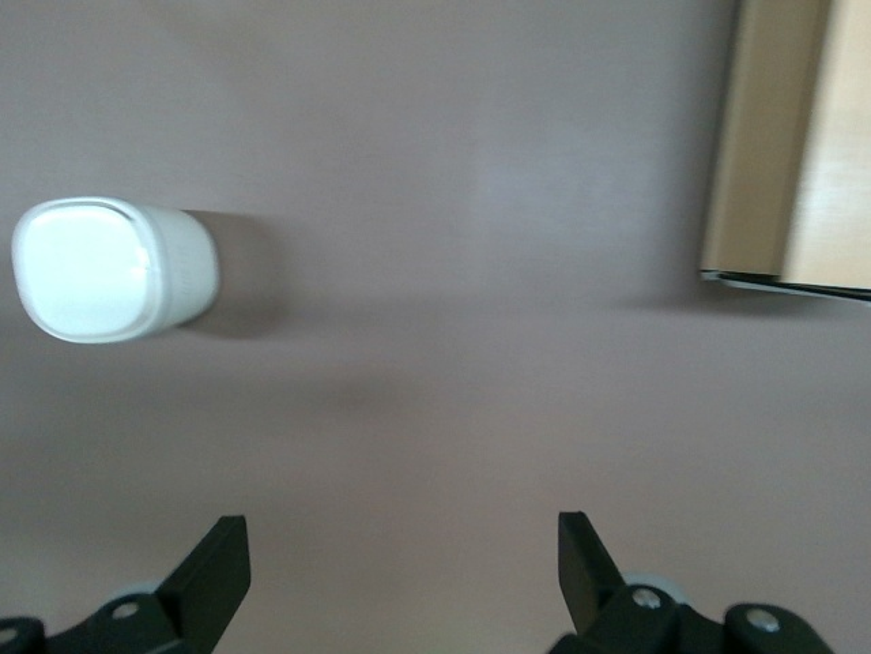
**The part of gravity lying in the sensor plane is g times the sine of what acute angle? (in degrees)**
11°

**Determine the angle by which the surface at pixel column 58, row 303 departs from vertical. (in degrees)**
88°

